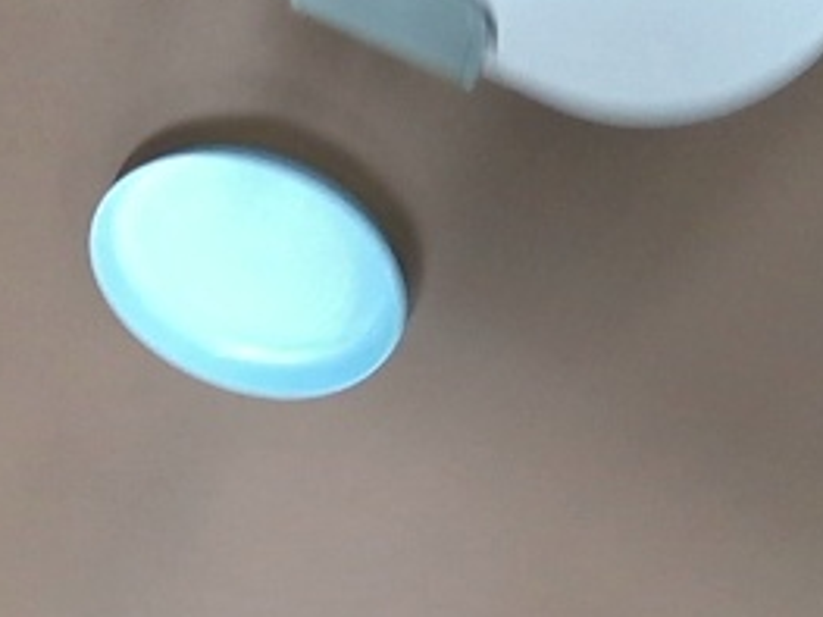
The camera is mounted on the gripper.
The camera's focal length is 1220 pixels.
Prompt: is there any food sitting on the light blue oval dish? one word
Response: No

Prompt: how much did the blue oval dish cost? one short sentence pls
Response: I can't tell its price from the photo.

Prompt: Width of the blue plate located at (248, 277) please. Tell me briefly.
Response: roughly 18.5 centimetres

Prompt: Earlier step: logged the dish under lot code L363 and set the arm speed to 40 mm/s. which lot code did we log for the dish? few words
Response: Lot code L363

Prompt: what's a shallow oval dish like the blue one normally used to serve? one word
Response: Food

